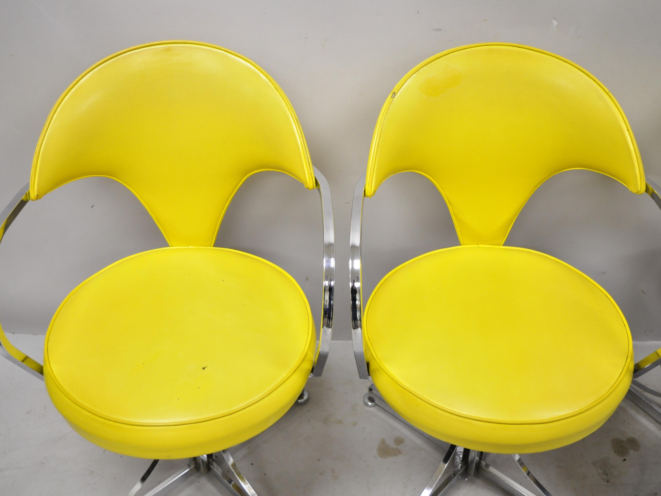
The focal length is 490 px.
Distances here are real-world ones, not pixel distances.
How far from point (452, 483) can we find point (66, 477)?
1036 millimetres

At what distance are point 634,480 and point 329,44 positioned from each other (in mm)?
1414

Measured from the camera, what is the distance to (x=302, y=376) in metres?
0.98

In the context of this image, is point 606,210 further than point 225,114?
Yes

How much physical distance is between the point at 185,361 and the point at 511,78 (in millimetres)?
964

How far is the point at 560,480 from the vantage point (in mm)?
1306

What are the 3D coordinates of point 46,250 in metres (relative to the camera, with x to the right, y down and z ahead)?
(-0.94, 0.01, 1.63)

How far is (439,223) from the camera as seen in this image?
153 cm

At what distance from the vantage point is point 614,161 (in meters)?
1.13

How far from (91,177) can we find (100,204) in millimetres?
94

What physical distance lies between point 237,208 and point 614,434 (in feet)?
4.29

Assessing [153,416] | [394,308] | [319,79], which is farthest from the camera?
[319,79]

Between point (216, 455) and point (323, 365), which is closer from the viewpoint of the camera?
point (323, 365)

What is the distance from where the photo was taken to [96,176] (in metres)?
1.44

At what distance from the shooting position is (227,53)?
45.1 inches

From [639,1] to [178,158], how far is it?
4.00ft

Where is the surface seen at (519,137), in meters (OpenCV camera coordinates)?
(0.47, -0.27, 1.21)

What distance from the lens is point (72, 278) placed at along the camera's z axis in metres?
1.68

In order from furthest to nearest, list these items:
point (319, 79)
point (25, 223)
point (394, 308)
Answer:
point (25, 223) > point (319, 79) > point (394, 308)

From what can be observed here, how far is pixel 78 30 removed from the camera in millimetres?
1285

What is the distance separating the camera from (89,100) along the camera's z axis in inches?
44.7

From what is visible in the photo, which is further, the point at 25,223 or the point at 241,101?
the point at 25,223

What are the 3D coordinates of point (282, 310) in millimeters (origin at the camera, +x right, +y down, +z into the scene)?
(-106, 138, 1084)
